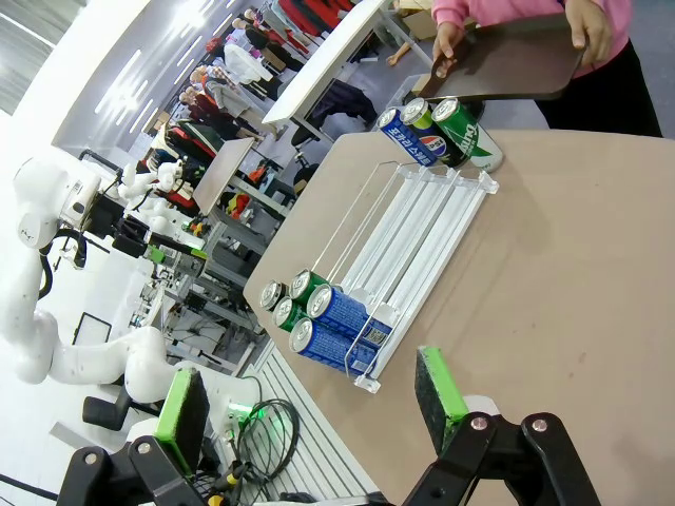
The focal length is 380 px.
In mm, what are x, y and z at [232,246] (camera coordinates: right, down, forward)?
(-922, -137, 3256)

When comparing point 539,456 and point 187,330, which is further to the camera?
point 187,330

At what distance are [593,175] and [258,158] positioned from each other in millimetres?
4316

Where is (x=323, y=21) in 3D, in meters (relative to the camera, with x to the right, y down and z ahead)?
(-0.178, -2.827, 3.900)

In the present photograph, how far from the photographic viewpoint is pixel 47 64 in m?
3.096

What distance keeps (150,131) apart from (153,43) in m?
1.199

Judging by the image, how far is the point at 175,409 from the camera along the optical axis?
10.7cm

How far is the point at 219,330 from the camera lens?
3.562m

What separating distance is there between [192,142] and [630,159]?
14.743 feet

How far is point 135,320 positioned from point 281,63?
377.8 centimetres

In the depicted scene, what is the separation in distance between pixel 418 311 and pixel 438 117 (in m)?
0.301

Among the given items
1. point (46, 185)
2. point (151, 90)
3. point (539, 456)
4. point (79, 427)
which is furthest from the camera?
point (151, 90)

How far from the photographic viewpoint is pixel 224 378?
1.026 m

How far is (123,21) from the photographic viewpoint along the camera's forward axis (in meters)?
3.378

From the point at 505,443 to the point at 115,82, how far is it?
5.231 meters

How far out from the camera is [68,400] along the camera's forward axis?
2.619 meters

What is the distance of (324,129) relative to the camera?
3.654m

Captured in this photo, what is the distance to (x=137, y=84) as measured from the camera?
405.9 centimetres

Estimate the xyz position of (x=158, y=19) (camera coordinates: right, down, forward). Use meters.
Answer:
(-2.259, -3.049, 3.761)

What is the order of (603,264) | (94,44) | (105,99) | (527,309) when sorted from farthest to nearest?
(105,99), (94,44), (527,309), (603,264)

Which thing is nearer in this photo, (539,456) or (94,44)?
(539,456)

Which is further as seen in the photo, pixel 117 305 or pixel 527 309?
pixel 117 305

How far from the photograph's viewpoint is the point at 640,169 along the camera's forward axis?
1.228 ft
